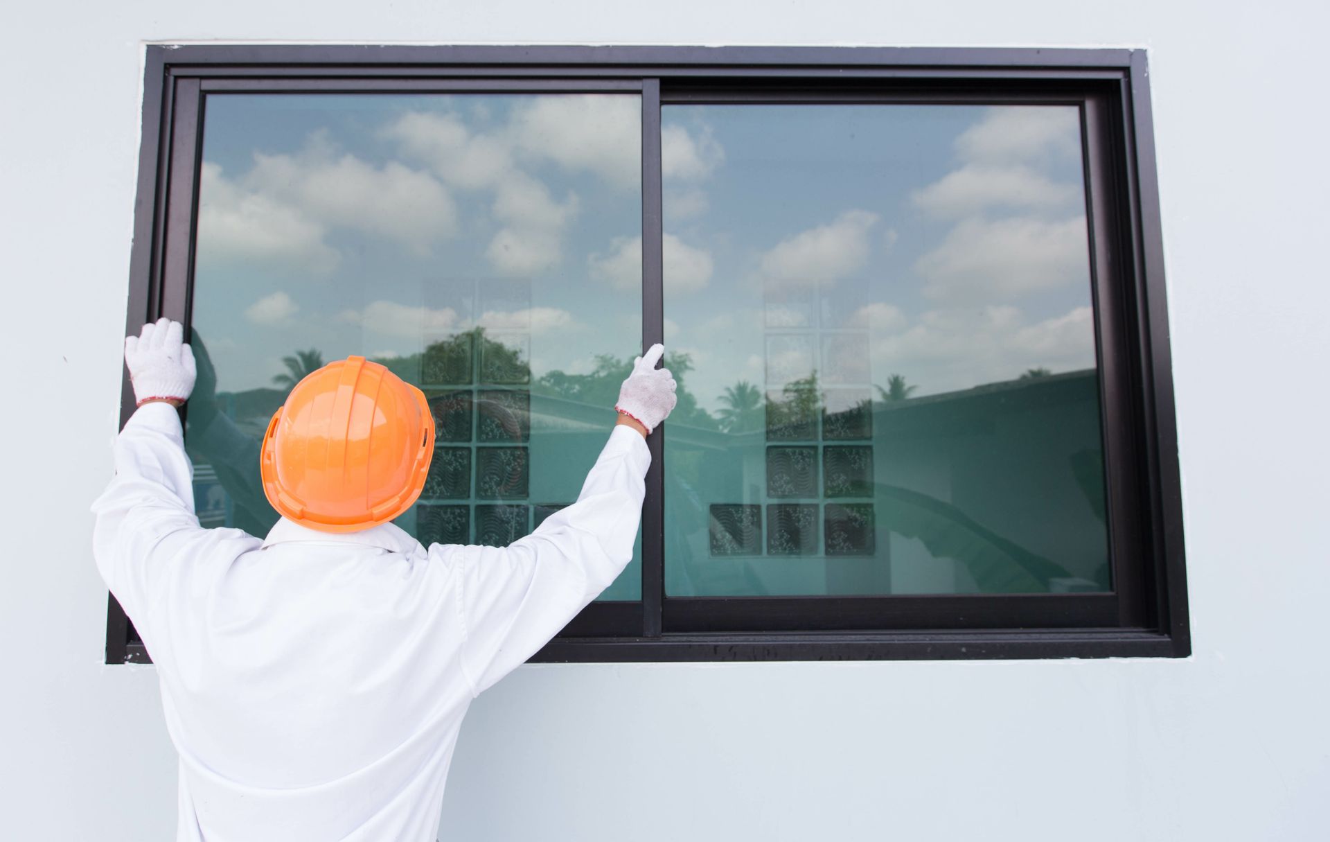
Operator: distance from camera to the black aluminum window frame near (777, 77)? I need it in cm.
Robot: Looks like 138.5 cm.
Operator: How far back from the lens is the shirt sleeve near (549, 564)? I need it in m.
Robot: About 1.010 m.
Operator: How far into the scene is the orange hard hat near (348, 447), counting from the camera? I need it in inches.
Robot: Estimated at 34.9 in.
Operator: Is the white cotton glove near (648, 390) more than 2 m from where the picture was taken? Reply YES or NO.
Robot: NO
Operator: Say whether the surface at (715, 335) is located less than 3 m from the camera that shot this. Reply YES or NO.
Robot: YES
